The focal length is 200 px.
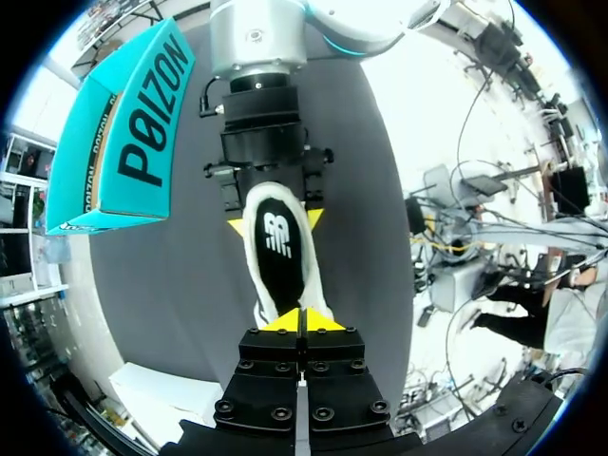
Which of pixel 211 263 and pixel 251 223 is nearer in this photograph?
pixel 251 223

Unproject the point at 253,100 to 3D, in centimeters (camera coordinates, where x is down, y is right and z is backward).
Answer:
(-10.7, -4.2, -13.1)

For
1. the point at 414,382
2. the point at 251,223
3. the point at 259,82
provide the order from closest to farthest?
1. the point at 259,82
2. the point at 251,223
3. the point at 414,382

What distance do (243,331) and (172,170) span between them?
0.998ft

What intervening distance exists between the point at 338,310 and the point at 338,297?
0.070 ft

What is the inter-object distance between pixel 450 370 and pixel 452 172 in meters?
1.669

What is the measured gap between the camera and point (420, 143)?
1.098m

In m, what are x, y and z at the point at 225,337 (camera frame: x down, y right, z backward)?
(0.178, -0.136, -0.291)

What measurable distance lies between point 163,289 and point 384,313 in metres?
0.391

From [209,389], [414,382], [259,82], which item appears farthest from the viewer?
[414,382]

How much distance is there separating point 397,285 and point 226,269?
0.917ft

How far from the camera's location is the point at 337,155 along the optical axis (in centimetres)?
30.0

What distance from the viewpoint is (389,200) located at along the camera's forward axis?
304 millimetres

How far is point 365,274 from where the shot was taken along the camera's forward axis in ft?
0.990

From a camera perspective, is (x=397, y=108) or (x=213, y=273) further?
(x=397, y=108)

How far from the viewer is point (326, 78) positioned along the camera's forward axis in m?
0.300

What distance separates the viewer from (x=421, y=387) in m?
1.098

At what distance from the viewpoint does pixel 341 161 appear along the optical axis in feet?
0.986

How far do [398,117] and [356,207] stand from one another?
123.6 centimetres

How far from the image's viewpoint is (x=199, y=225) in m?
0.290

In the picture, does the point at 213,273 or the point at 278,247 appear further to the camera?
the point at 213,273

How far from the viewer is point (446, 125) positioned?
1.123 m

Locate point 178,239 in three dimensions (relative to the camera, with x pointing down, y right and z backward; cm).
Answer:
(1.0, -21.3, -28.8)
